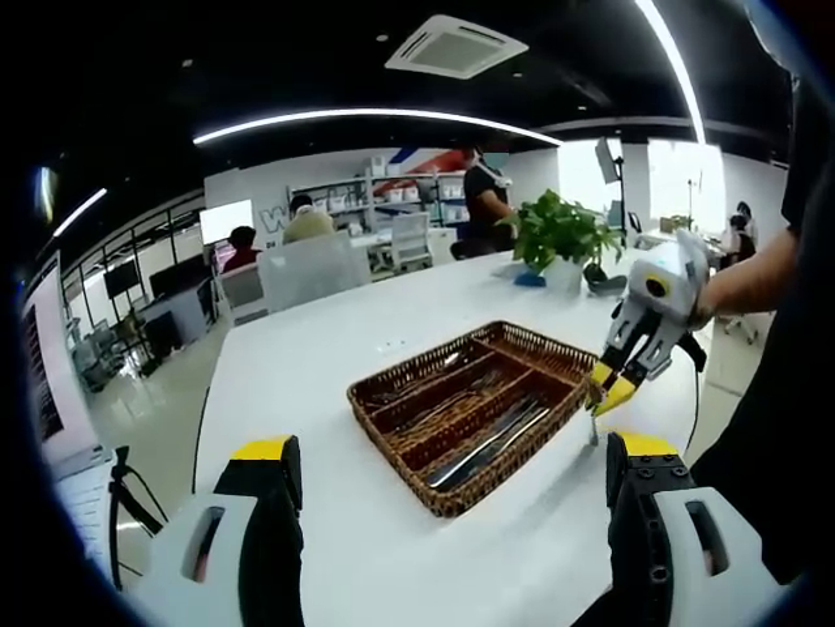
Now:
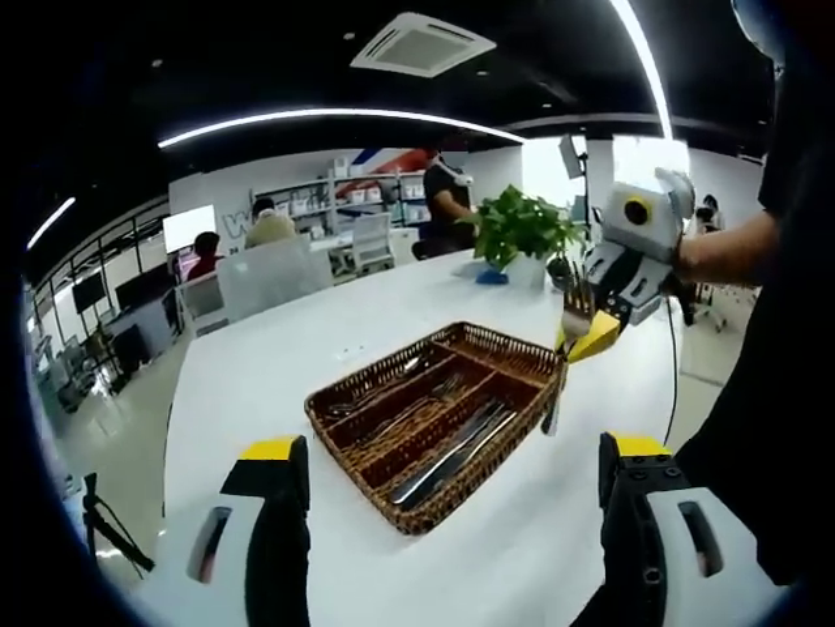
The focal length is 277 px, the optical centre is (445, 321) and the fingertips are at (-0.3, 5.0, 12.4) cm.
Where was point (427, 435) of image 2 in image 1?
[464, 425]
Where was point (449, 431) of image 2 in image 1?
[485, 423]
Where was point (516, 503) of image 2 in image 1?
[546, 492]
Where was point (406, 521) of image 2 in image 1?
[441, 503]
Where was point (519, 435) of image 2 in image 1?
[551, 430]
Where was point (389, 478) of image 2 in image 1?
[426, 463]
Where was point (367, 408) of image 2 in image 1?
[408, 397]
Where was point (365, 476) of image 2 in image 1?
[405, 459]
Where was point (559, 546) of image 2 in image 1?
[585, 536]
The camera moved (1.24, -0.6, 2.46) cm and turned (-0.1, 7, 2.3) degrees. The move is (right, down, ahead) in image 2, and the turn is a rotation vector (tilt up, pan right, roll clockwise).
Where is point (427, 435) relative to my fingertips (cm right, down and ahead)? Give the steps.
Match in image 1: (464, 425)
Lens distortion: too large to triangulate
Estimated depth: about 32.7 cm
Right of the camera: about -2.3 cm
Down from the camera: about 14.4 cm
From the fingertips = (right, down, depth) - fingertips = (-2.3, 14.4, 32.7) - (-0.3, 5.0, 12.4) = (-2.0, 9.4, 20.3) cm
Is that point where the fingertips would close? no
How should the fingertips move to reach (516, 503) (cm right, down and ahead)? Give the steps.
Match in image 1: (546, 492)
Lens distortion: too large to triangulate
Estimated depth: about 25.0 cm
Right of the camera: about 7.8 cm
Down from the camera: about 20.1 cm
From the fingertips = (right, down, depth) - fingertips = (7.8, 20.1, 25.0) - (-0.3, 5.0, 12.4) = (8.1, 15.1, 12.6) cm
Is that point where the fingertips would close? no
